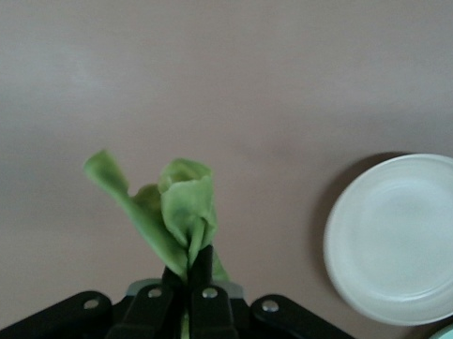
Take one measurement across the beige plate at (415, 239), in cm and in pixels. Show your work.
True size ≈ 19.8 cm
Edge pixels: (415, 154), (415, 325)
Size in pixels = 325 − 154 = 171 px
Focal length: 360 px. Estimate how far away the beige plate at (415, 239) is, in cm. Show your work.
Distance from the camera = focal length × true size ÷ size in pixels = 360 × 19.8 ÷ 171 = 41.7 cm
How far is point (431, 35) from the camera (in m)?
0.399
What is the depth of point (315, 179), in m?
0.421
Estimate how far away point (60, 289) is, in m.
0.443
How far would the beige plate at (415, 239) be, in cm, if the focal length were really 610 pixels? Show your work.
Distance from the camera = focal length × true size ÷ size in pixels = 610 × 19.8 ÷ 171 = 70.6 cm
